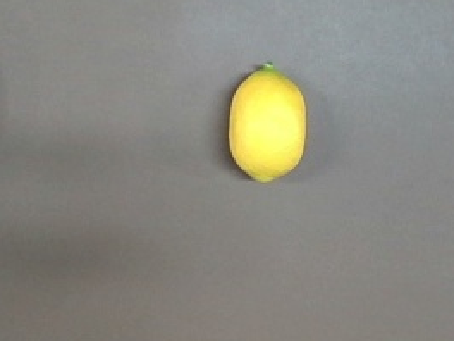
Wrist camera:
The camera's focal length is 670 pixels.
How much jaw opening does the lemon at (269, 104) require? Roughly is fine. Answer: 57 millimetres
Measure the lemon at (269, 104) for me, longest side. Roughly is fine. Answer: 92 millimetres
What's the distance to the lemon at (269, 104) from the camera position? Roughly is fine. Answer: 496 millimetres
